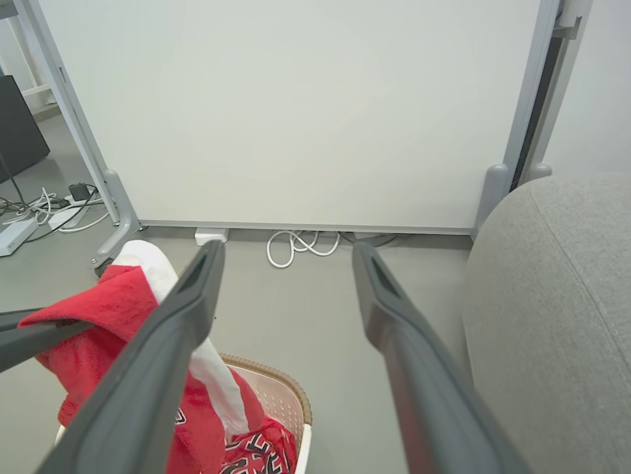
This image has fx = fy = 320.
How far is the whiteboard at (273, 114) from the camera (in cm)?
72.1
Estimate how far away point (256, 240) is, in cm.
94.8
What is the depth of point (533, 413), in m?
0.254
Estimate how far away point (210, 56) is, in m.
0.649
